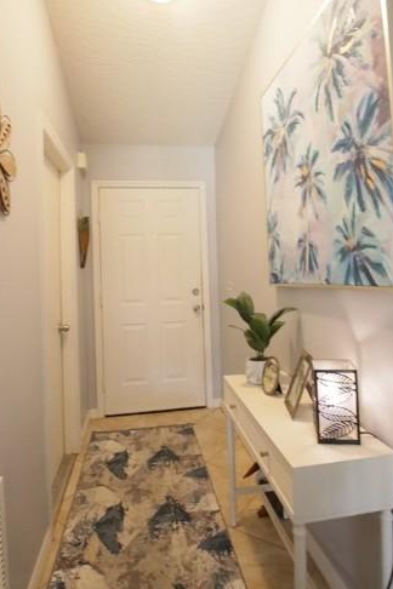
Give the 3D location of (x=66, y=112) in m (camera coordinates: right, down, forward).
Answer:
(-0.90, -1.28, 2.26)

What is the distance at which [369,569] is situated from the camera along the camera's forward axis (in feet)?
4.21

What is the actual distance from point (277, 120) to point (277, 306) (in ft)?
3.14

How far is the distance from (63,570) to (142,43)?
2.76 metres

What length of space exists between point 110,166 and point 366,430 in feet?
8.98

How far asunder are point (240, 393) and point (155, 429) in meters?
1.56

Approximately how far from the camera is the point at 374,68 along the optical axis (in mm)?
956

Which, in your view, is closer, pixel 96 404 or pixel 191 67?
pixel 191 67

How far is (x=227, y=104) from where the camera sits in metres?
2.59

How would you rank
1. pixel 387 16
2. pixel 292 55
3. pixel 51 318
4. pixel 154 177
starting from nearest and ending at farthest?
pixel 387 16 < pixel 292 55 < pixel 51 318 < pixel 154 177

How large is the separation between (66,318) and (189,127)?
6.02ft

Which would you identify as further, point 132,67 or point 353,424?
point 132,67

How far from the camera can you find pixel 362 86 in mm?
1013

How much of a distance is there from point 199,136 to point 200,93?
0.51 meters

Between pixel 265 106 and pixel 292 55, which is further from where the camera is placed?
pixel 265 106

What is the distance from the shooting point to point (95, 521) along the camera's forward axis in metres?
1.92

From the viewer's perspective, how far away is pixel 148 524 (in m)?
1.89

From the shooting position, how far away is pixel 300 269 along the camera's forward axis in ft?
4.98

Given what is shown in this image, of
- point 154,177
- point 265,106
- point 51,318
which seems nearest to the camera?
point 265,106

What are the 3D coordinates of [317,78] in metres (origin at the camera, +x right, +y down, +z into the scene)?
(0.46, -0.83, 1.23)

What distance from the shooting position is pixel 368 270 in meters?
1.08

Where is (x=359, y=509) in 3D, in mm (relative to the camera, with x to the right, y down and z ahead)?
(457, 589, 1065)

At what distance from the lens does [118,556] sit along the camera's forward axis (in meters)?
1.70
